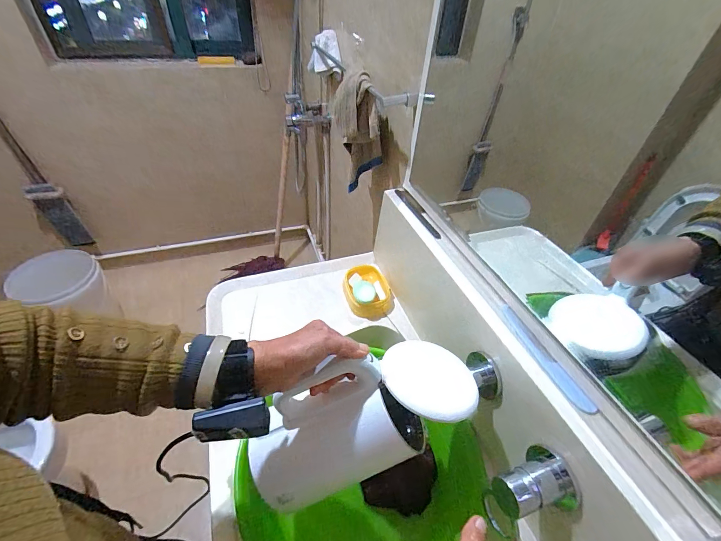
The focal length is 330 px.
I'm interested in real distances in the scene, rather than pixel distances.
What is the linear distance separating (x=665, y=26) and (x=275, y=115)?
5.804 ft

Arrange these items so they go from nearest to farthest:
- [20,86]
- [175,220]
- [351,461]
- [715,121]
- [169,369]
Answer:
[169,369], [351,461], [20,86], [715,121], [175,220]

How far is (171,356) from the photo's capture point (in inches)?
12.55

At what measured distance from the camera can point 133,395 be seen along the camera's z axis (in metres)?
0.306

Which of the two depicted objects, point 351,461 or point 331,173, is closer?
point 351,461

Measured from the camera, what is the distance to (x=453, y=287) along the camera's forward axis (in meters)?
0.733

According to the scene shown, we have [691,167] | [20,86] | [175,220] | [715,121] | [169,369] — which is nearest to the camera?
[169,369]

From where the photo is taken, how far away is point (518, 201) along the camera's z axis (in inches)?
73.58

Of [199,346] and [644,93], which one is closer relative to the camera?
[199,346]

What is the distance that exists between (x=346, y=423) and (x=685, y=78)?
1.908 m

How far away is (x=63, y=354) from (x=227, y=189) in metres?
1.863

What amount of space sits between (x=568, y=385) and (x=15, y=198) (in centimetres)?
209.5

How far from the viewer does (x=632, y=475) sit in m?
0.345

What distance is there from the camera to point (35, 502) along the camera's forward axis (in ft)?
0.744

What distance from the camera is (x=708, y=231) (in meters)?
0.569

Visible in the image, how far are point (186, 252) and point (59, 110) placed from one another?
2.598 ft

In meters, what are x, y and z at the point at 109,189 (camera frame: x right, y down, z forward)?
(-1.296, -0.420, 1.719)

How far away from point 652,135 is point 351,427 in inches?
75.80

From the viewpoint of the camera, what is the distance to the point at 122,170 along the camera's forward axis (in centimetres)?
163.2

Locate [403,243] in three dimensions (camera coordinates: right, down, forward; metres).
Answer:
(0.100, -0.062, 0.772)

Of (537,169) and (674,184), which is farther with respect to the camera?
(537,169)

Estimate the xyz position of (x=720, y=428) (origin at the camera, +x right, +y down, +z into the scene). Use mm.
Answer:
(463, 204, 427)

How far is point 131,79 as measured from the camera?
1.271 meters
